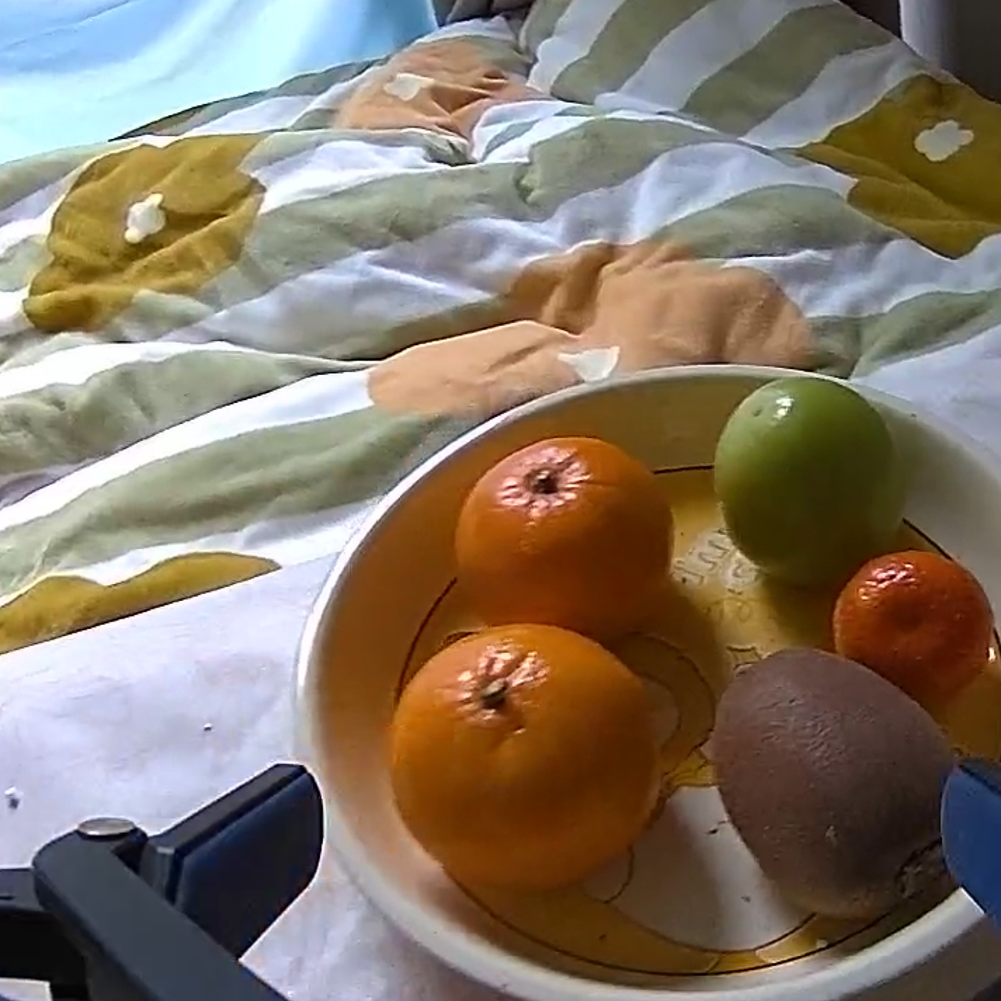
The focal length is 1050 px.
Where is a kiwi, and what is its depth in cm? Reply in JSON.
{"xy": [830, 764], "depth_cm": 21.2}
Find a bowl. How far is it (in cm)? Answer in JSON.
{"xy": [683, 935], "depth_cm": 22.7}
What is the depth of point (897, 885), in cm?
20.1
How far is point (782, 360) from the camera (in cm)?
65.7
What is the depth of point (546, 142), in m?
0.810
